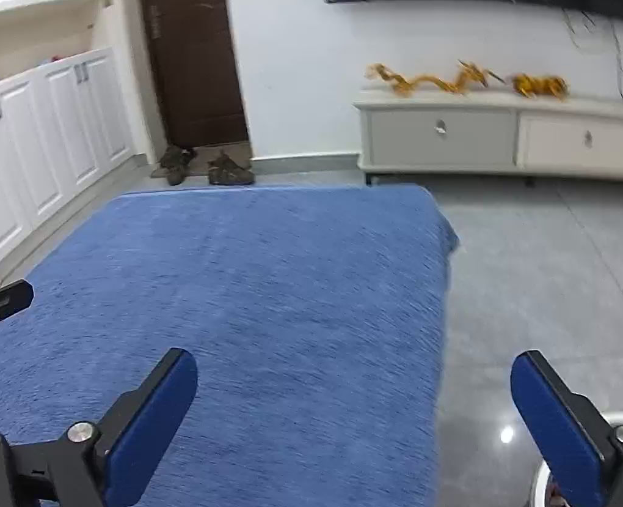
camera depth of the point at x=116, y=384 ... 305 mm
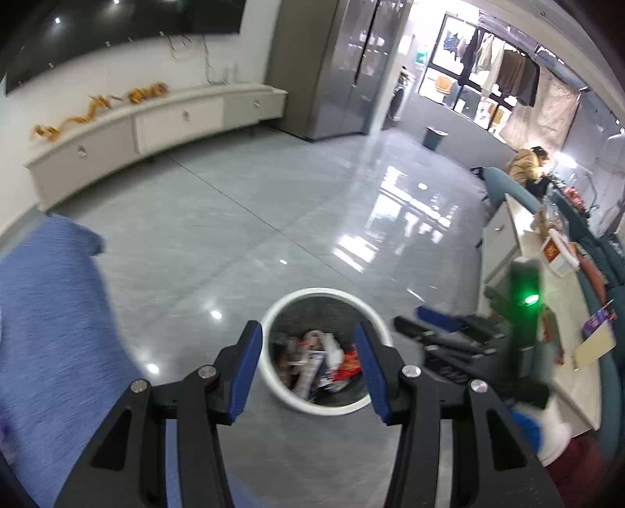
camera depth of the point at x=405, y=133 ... 3055 mm
